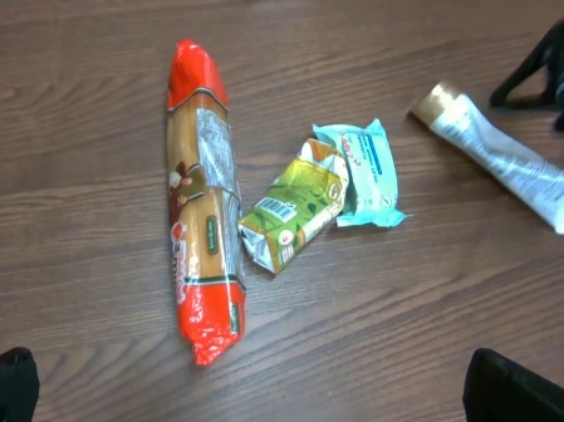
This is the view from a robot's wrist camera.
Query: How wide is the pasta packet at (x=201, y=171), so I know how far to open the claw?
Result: ~6.4 centimeters.
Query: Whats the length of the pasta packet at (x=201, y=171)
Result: ~28.6 centimeters.
